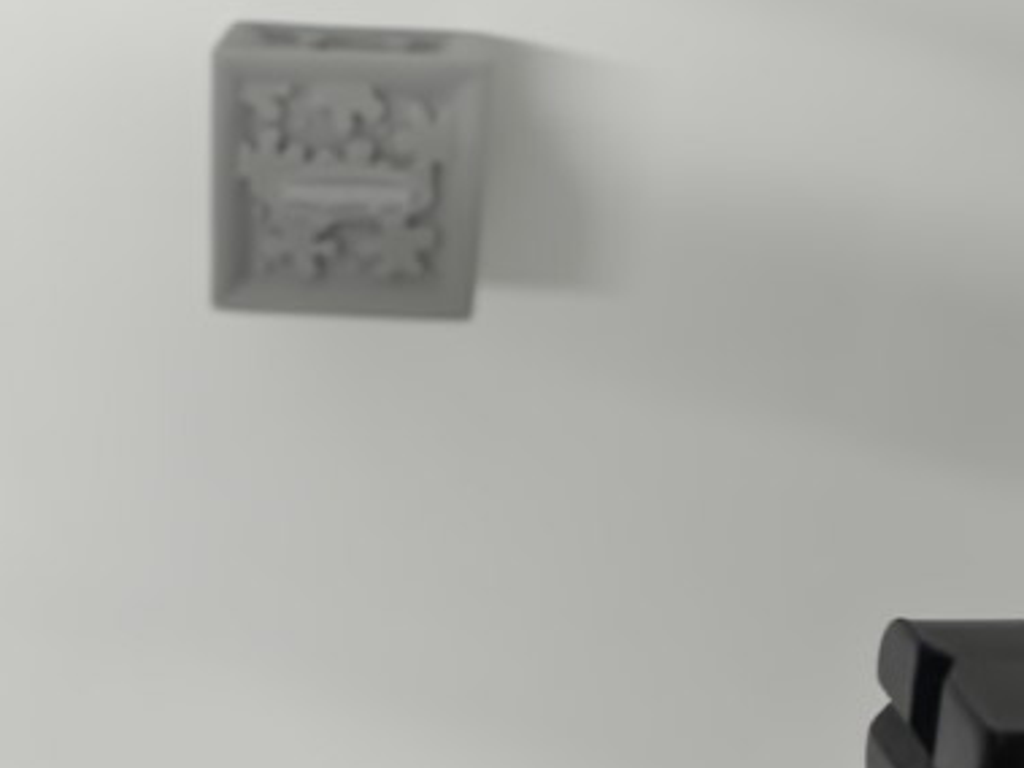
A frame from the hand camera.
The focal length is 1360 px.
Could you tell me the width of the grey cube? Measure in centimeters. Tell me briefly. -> Just about 5.3 cm.
